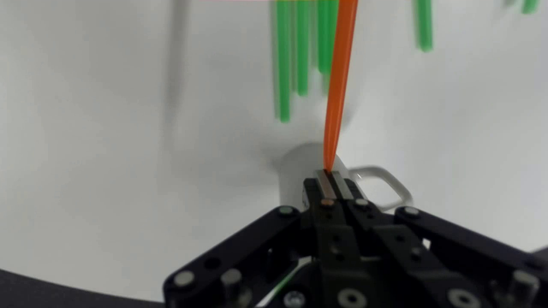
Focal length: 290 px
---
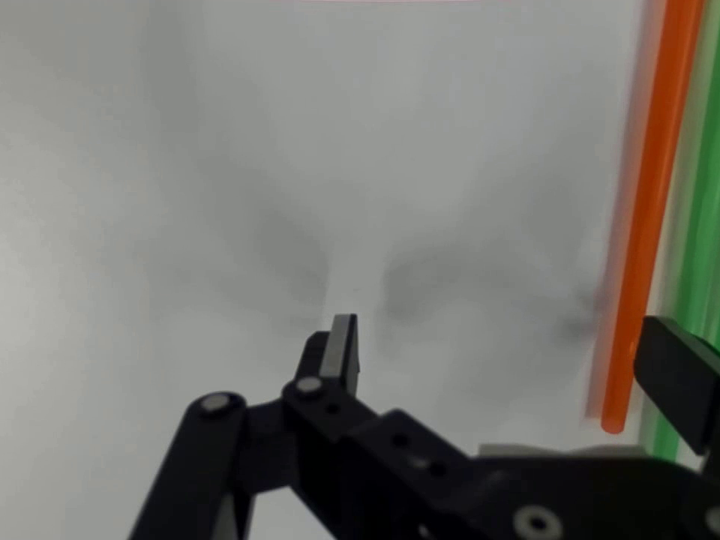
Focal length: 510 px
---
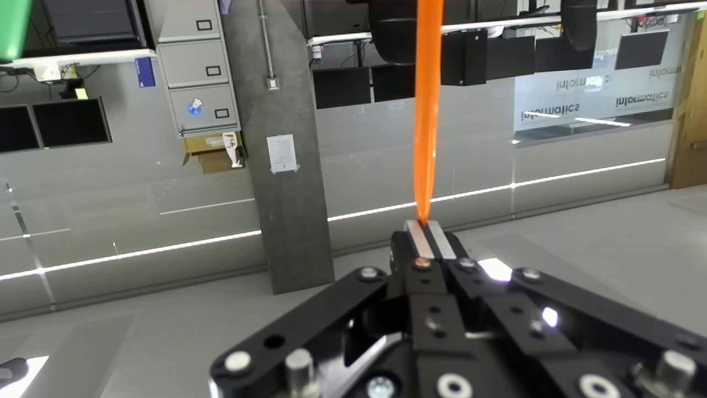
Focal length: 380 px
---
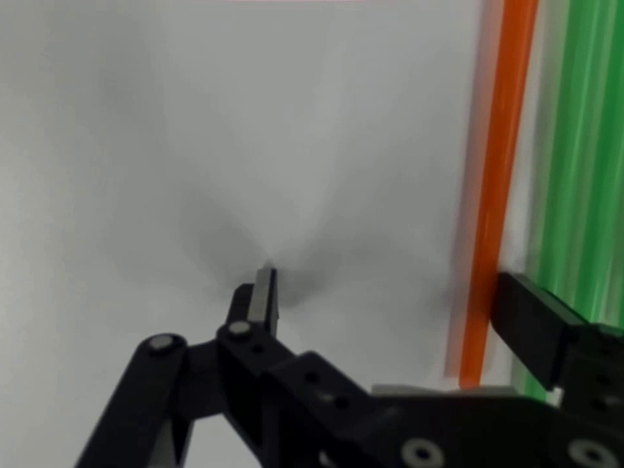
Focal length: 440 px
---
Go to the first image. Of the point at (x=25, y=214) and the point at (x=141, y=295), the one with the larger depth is the point at (x=141, y=295).
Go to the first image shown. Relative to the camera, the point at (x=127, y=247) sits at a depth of 363 millimeters.
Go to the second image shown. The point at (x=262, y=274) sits 165 millimeters from the camera.
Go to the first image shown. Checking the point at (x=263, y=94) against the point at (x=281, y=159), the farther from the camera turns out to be the point at (x=281, y=159).
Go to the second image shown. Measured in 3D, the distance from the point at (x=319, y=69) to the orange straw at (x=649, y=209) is 101 millimeters.
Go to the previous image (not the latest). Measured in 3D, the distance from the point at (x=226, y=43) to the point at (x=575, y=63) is 3117 millimeters.
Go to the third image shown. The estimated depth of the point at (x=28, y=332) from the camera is 3091 millimeters.
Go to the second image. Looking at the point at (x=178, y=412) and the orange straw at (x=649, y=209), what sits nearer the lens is the orange straw at (x=649, y=209).
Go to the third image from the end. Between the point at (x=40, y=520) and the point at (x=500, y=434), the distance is 198 millimeters.
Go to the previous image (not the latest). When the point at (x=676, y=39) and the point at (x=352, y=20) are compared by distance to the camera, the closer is the point at (x=352, y=20).
